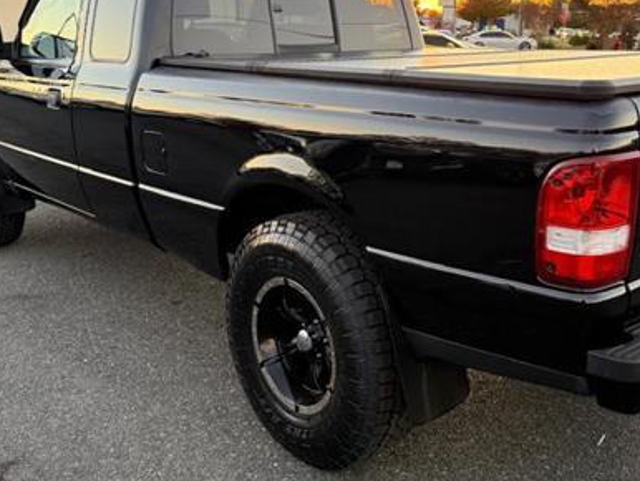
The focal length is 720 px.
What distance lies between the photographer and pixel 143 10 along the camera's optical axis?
3.25 metres

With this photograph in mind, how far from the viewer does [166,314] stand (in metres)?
4.03

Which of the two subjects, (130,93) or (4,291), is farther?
(4,291)

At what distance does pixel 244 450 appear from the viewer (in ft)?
9.10

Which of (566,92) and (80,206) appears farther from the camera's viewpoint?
(80,206)

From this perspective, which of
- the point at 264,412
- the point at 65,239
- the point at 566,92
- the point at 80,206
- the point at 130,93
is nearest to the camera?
the point at 566,92

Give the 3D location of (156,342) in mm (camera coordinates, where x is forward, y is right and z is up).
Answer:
(3706, -802, -500)

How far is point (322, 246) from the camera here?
2.33 metres

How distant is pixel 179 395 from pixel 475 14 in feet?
245

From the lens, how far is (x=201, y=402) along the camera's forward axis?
3.12m

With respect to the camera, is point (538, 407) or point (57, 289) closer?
point (538, 407)

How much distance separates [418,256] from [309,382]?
2.70 feet

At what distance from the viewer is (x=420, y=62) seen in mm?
2774

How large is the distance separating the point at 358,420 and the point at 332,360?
0.21m

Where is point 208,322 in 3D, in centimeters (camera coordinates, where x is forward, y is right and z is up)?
(392, -58, -43)

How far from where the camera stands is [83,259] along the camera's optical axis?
4.95 meters

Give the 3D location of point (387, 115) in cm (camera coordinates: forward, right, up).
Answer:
(210, 20, 37)

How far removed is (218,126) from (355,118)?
753 mm

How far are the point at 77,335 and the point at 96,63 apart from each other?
1366 millimetres

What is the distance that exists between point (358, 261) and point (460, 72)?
0.67 meters

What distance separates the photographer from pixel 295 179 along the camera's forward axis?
95.5 inches

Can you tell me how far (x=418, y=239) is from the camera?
81.1 inches

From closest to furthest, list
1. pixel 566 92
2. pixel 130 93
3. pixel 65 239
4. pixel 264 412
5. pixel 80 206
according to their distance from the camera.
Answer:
1. pixel 566 92
2. pixel 264 412
3. pixel 130 93
4. pixel 80 206
5. pixel 65 239
